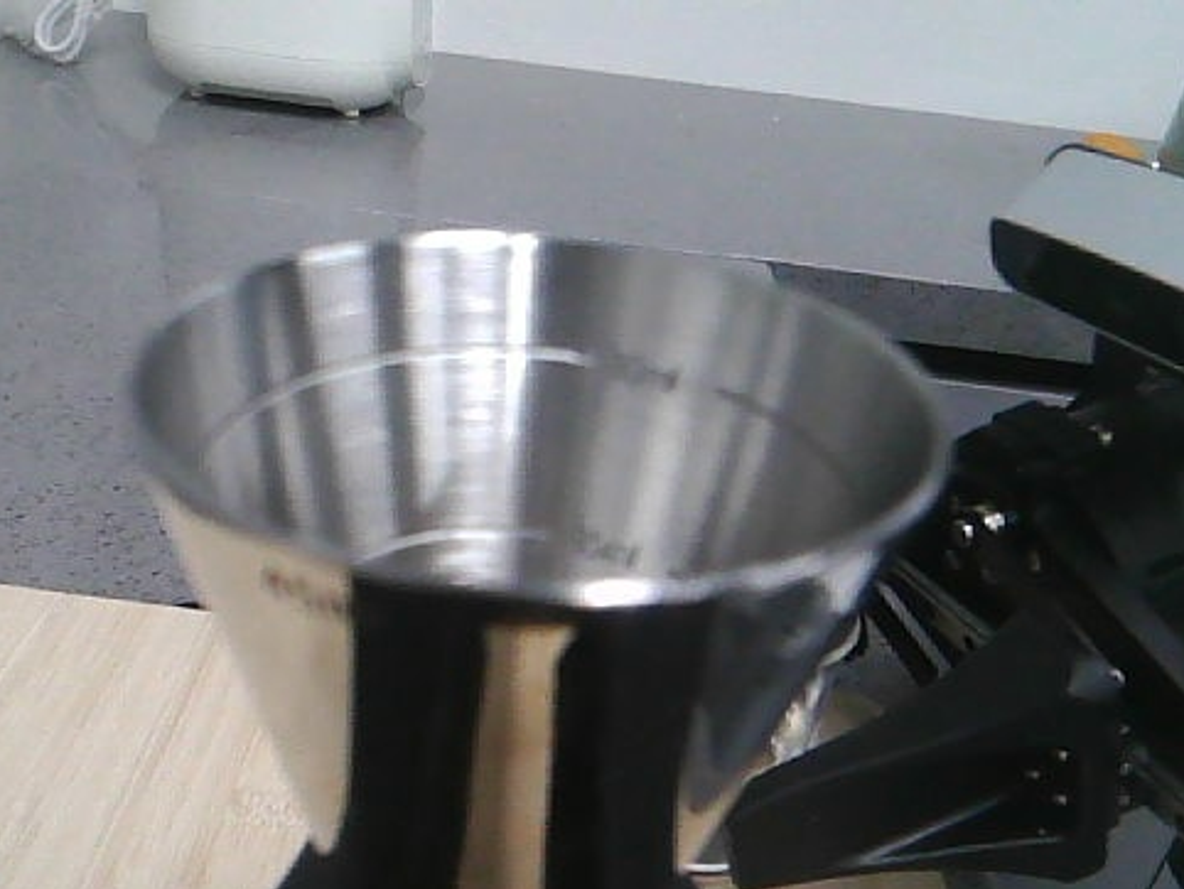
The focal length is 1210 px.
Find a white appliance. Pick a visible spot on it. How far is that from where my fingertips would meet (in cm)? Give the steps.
Where the fingertips would meet: at (484, 884), depth ≈ 11.6 cm
White appliance: at (347, 55), depth ≈ 89.8 cm
Forward = object depth - fingertip depth = 89.8 - 11.6 = 78.2 cm
Right of the fingertips ≈ -10.3 cm
Down from the fingertips ≈ -39.1 cm
Straight-line distance = sqrt(forward^2 + right^2 + down^2) = sqrt(78.2^2 + (-10.3)^2 + (-39.1)^2) = 88.0 cm
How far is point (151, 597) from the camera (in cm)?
36.2
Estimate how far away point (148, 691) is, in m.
0.295
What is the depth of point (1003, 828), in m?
0.237
